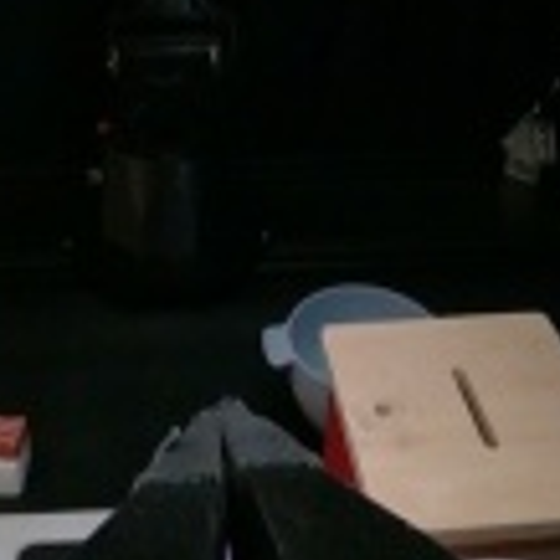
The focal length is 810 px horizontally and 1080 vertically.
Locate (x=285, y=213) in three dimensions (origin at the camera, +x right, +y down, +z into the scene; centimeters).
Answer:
(0.3, -5.3, 87.8)

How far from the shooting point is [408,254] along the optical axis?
0.83 m

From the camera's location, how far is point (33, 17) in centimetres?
82.0

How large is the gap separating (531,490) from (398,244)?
16.65 inches

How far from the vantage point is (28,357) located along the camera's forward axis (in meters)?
0.68

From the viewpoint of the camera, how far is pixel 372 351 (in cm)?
50.9

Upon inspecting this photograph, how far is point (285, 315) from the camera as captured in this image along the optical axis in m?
0.75

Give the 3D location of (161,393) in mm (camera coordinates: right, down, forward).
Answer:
(-98, 70, 658)

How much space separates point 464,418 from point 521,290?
368 mm

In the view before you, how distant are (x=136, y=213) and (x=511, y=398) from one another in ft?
1.05

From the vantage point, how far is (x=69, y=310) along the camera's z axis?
0.74 m

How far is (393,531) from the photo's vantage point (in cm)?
9.5

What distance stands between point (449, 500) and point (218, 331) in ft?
1.12

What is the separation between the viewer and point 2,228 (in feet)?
2.69

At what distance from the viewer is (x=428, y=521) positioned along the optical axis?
0.41 m

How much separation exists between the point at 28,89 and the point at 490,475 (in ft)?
1.99

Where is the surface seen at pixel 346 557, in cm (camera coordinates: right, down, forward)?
(0.7, 2.3, 9.0)
